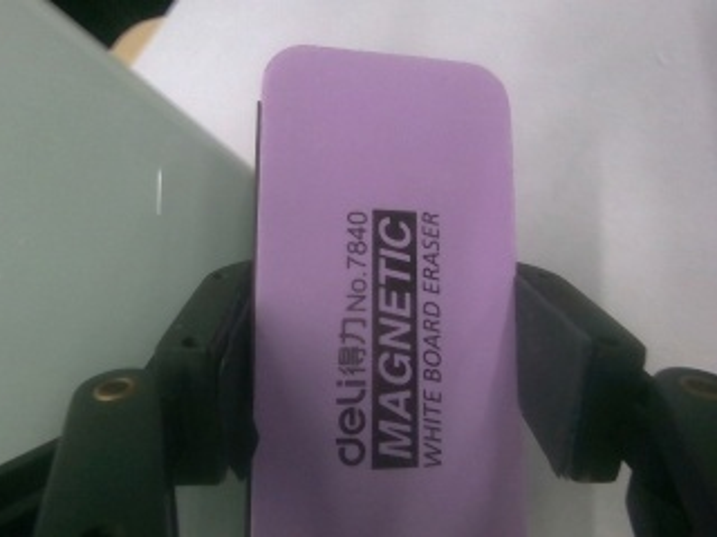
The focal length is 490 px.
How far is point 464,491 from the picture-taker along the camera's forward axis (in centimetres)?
7.9

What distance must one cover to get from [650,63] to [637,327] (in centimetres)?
11.6

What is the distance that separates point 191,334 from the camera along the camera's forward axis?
0.07 meters

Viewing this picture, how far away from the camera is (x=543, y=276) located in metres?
0.09

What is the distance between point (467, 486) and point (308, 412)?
29 mm

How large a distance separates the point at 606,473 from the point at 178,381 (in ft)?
0.20

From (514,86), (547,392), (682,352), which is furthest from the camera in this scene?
(514,86)

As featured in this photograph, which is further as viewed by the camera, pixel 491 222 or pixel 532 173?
pixel 532 173

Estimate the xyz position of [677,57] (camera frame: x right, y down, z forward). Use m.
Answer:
(0.124, -0.082, 0.195)

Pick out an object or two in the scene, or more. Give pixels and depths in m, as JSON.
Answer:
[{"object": "purple whiteboard eraser", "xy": [384, 269], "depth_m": 0.081}]

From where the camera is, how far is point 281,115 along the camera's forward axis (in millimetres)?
81

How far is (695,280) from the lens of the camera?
0.15m

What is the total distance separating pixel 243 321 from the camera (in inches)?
2.98

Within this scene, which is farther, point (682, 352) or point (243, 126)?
point (243, 126)

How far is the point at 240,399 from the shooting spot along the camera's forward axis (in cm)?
7.3

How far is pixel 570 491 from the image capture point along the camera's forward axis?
0.13m

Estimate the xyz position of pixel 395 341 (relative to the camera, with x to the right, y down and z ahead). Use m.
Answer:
(0.006, 0.012, 0.080)

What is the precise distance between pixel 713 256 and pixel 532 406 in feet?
0.36
